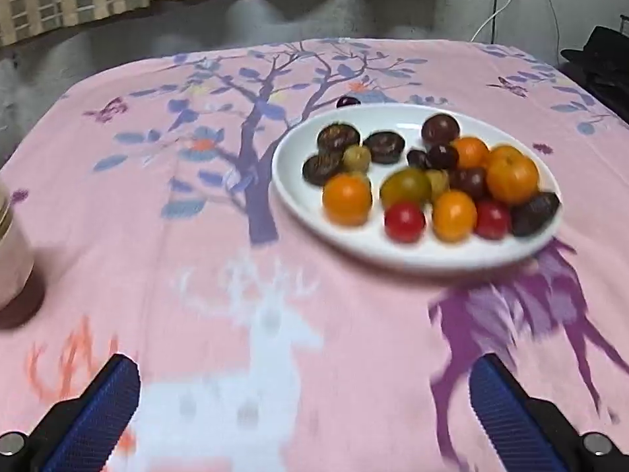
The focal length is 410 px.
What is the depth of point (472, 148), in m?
0.327
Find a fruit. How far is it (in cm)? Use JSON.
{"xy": [347, 195], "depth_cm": 29.6}
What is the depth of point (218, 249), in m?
0.311
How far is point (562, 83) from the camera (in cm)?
55.6
